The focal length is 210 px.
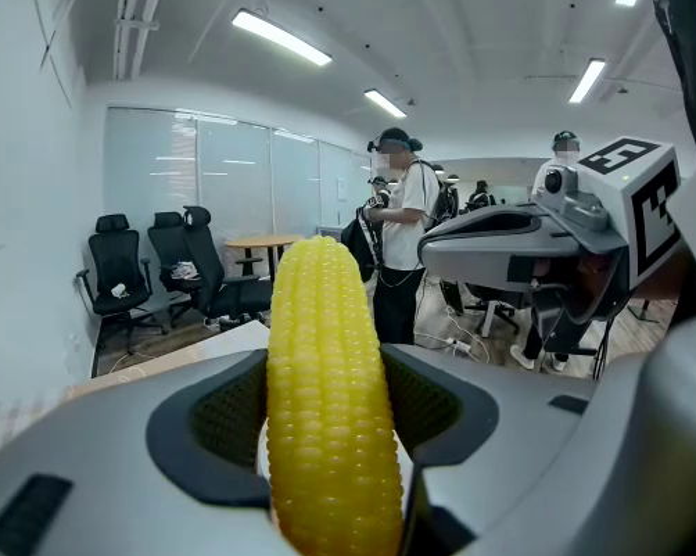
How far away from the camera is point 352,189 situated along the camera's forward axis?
436.0cm

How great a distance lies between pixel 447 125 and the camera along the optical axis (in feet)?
12.10

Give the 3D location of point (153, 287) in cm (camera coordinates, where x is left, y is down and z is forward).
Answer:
(212.5, 17.9, 172.8)

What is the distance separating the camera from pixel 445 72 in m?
2.58

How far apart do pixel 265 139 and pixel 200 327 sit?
8.740 ft

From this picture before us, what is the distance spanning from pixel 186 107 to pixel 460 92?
4.94 m

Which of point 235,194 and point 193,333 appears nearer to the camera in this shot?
point 193,333

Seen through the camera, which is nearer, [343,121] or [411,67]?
[411,67]

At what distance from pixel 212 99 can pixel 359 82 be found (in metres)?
2.60

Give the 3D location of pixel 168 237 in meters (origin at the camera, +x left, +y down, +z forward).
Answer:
(1.881, -0.379, 1.685)

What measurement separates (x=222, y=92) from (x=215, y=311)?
2.72 meters

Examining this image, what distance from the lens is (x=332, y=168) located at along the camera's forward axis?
370.5 cm

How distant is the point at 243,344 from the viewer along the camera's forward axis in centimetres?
49.1

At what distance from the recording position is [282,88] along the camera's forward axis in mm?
2375

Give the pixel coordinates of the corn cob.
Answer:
(329, 411)

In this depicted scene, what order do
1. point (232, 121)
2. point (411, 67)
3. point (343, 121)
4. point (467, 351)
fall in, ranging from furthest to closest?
point (343, 121) > point (411, 67) > point (232, 121) > point (467, 351)

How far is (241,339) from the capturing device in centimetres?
51.0

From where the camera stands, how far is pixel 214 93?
165.2 centimetres

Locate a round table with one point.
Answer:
(258, 244)
